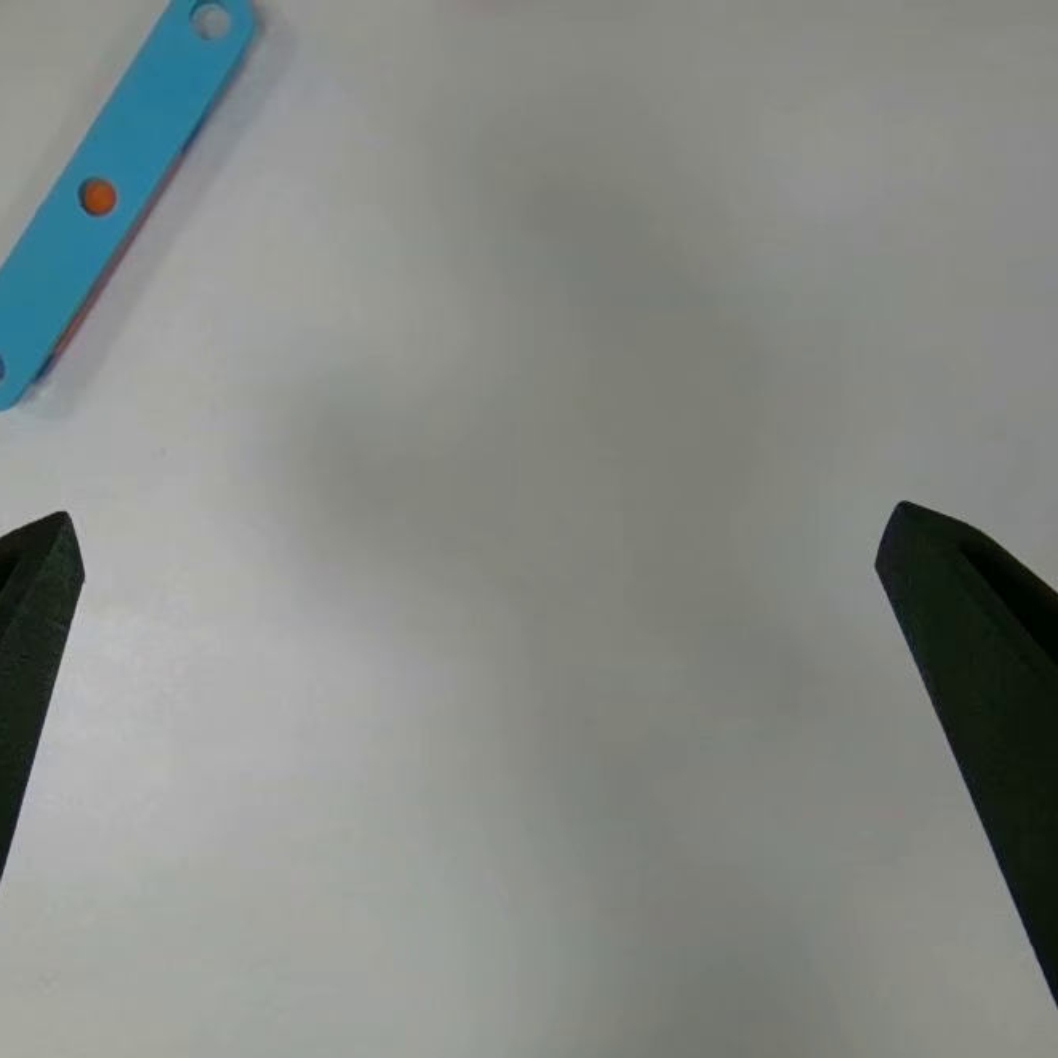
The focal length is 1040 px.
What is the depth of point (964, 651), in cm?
10.6
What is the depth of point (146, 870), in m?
0.281
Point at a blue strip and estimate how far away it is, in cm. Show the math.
Pixel: (182, 66)
Endpoints: (63, 174), (138, 222)
Size in the image = √((138 - 63)² + (222 - 174)²) = 89 px
Real size ≈ 2.1 cm
Distance from the camera = focal length · real size / size in the image = 1040 · 2.1 / 89 = 24.5 cm
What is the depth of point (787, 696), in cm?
29.3
